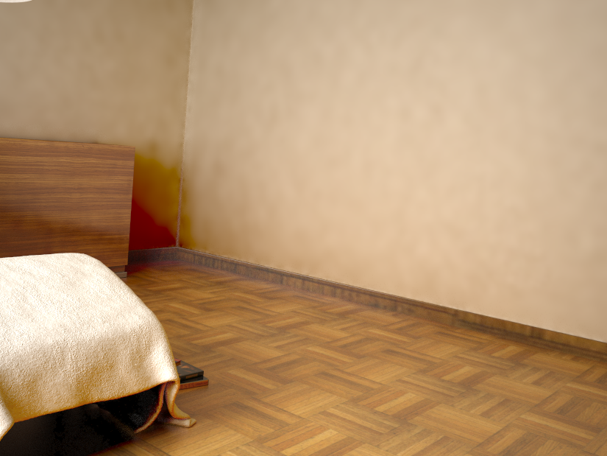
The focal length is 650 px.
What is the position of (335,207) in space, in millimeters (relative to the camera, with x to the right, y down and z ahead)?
(215, -138, 4320)

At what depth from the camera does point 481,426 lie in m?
2.41

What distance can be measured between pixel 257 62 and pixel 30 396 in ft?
11.2

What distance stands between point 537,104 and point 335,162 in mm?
1370

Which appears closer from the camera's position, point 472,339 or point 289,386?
point 289,386

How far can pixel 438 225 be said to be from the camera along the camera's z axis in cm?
385

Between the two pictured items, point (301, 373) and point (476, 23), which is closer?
point (301, 373)

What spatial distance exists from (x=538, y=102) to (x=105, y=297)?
97.2 inches

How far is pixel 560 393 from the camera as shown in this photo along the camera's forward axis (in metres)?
2.81

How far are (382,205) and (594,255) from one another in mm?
1273

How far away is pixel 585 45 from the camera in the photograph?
3258 millimetres

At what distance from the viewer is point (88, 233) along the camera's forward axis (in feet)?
13.8

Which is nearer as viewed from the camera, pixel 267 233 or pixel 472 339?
pixel 472 339

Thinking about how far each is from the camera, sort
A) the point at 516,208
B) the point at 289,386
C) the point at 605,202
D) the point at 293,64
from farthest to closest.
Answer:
the point at 293,64 > the point at 516,208 > the point at 605,202 > the point at 289,386

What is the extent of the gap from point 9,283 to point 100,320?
0.30 m

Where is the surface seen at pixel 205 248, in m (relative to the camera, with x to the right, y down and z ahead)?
(-0.77, 0.16, 5.15)

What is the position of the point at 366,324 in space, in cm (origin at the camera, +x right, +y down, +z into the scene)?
(35, 53, 371)

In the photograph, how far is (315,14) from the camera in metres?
4.35

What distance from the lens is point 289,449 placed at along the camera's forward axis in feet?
6.95

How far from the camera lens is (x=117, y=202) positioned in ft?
14.3

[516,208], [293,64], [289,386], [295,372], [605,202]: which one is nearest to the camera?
[289,386]

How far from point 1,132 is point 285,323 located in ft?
7.26

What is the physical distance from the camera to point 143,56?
15.9 feet
